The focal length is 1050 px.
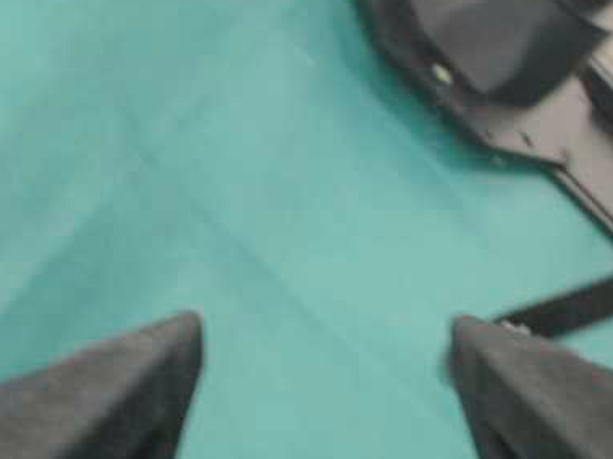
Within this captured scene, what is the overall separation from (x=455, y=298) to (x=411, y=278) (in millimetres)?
30

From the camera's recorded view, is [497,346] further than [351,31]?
No

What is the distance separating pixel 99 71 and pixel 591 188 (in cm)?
36.3

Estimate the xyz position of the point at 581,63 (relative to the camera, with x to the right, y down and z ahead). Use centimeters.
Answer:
(16.6, -10.0, 63.5)

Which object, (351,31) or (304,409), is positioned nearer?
(304,409)

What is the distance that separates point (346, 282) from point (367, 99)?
0.439ft

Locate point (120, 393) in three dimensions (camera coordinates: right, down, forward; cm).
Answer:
(-2.0, 1.8, 11.5)

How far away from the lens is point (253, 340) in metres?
0.430

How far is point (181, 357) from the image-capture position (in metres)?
0.144

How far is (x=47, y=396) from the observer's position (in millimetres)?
110

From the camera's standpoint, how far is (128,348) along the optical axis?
0.131 metres

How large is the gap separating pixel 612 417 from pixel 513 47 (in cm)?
53.2

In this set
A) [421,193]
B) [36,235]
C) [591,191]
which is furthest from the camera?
[591,191]

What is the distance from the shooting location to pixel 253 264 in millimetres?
453

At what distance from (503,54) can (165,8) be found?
21.0 centimetres

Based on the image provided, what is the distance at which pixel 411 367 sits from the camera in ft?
1.585

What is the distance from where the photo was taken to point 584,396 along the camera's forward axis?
0.109 m

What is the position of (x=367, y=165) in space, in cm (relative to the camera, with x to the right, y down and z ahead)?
(3.2, -3.3, 54.6)

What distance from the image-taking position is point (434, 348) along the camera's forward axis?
1.646 feet

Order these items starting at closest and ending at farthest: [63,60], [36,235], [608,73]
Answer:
1. [36,235]
2. [63,60]
3. [608,73]

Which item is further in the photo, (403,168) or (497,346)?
(403,168)

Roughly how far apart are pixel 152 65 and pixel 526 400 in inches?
15.36

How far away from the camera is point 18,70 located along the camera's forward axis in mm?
428
